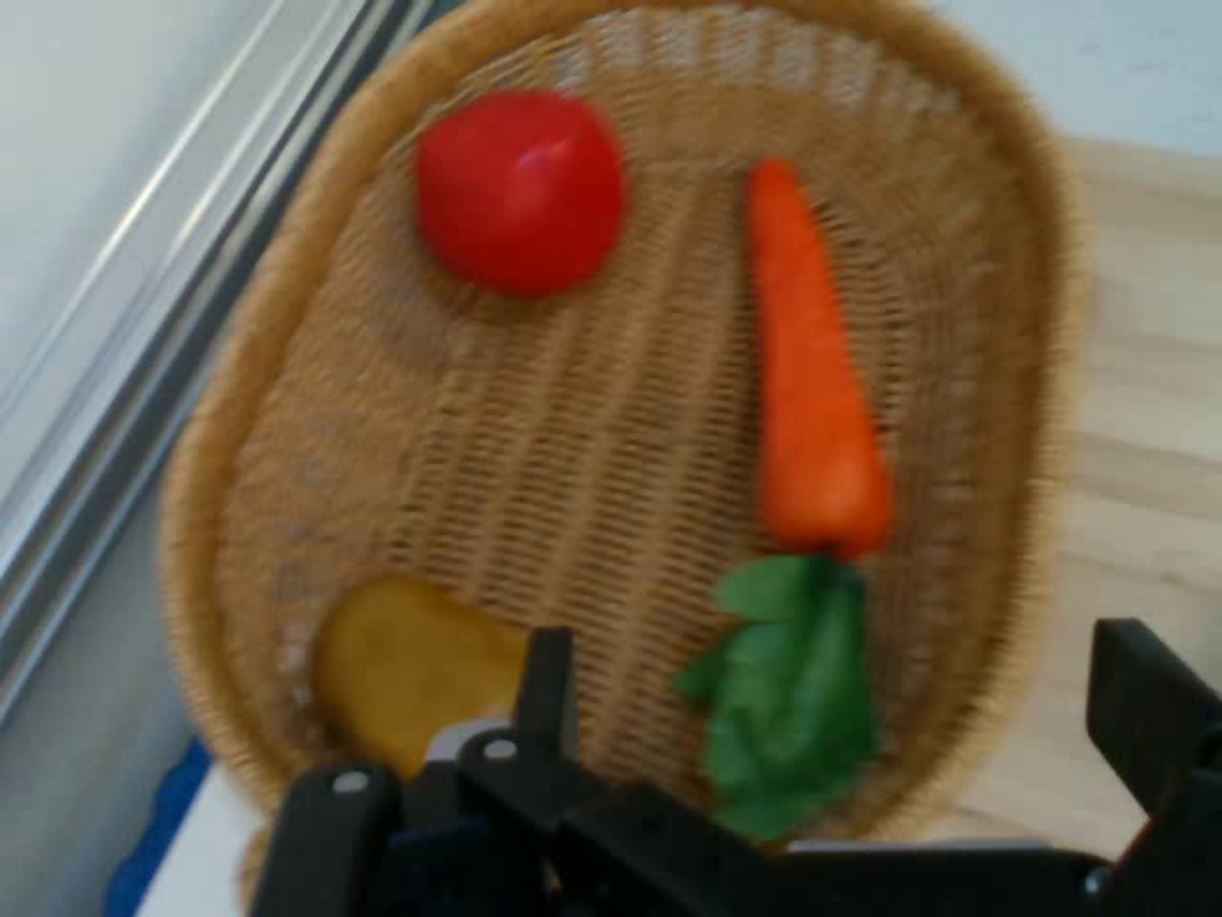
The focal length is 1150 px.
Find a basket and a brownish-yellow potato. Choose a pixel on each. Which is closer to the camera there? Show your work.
Basket: at (545, 459), depth ≈ 42.6 cm
Brownish-yellow potato: at (413, 663), depth ≈ 34.6 cm
Compare the depths: 34.6 < 42.6
Closer: brownish-yellow potato
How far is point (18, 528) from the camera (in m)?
0.48
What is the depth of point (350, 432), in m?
0.43
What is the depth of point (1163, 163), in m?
0.47
